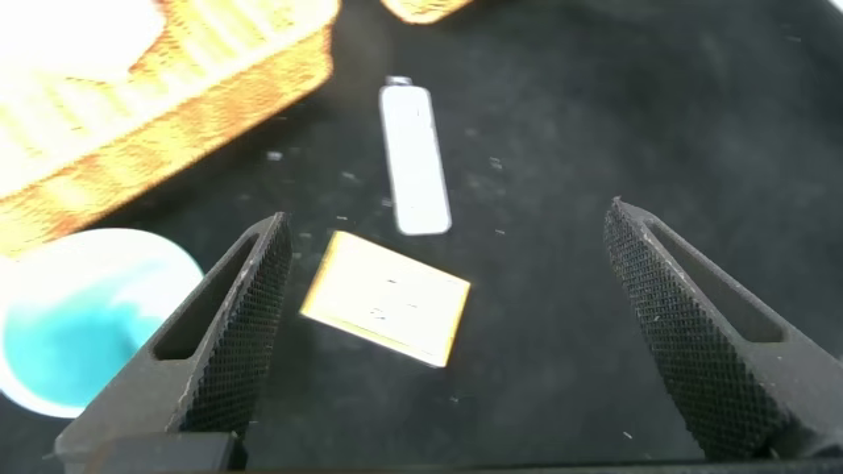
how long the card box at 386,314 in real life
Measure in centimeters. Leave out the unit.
10.0
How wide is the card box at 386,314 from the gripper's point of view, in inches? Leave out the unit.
2.4
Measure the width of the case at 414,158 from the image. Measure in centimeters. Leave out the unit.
4.4
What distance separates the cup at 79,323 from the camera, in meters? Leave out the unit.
0.218
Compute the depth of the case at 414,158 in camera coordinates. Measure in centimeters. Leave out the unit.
33.2
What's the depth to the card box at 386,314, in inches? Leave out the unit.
11.0
